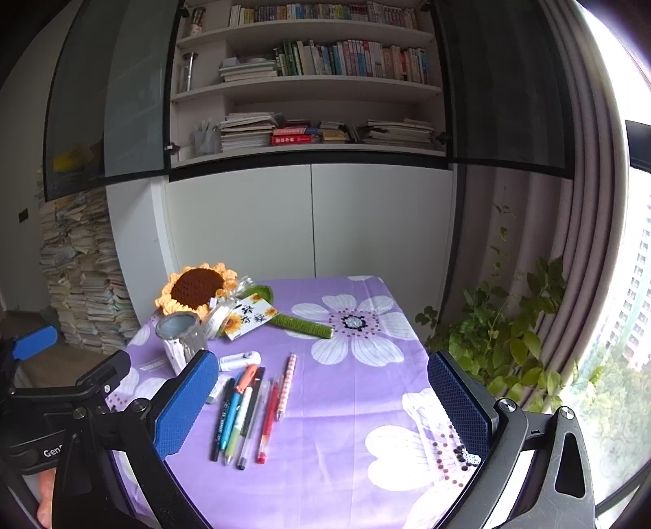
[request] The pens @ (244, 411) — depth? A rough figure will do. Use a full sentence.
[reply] The pens @ (244, 411) lies at roughly 0.29 metres from the camera.
